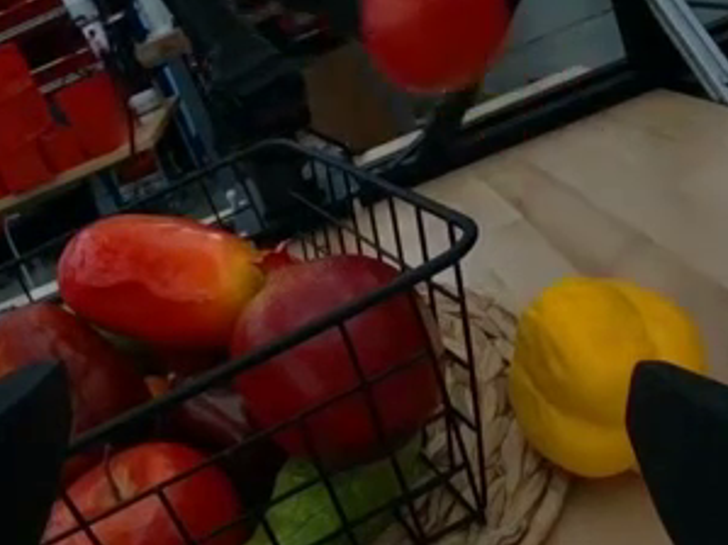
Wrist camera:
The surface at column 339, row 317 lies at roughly 261 mm from the camera.
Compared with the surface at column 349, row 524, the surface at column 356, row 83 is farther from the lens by 2475 mm.
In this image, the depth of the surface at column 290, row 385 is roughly 286 mm.
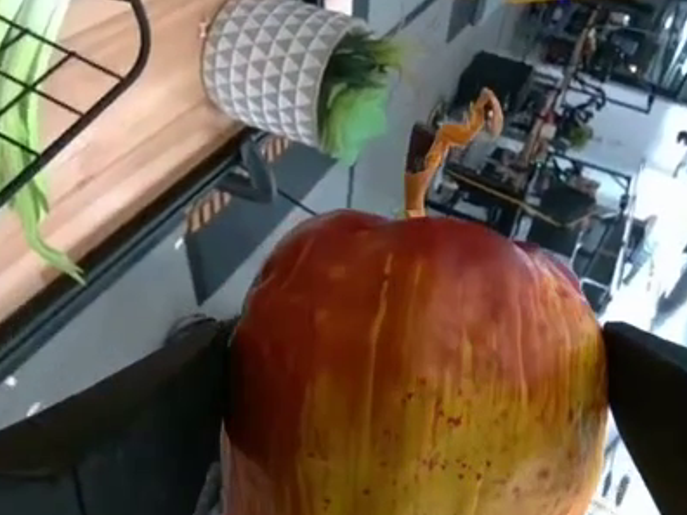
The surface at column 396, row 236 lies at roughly 96 mm from the camera.
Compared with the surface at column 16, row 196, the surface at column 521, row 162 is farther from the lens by 4789 mm.
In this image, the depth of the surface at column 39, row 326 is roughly 474 mm.
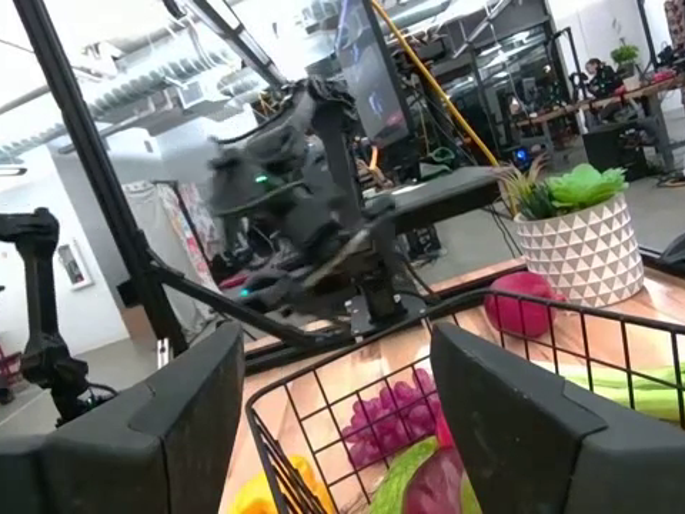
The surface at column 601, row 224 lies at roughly 593 mm from the camera.
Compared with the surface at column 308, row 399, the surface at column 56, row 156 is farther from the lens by 4478 mm.
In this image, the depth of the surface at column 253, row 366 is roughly 790 mm.
